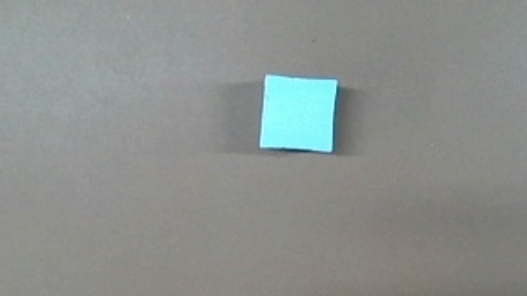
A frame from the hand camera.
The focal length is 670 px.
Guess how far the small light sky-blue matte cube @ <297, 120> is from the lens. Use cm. 55.1
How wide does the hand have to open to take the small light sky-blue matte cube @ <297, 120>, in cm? 5.8
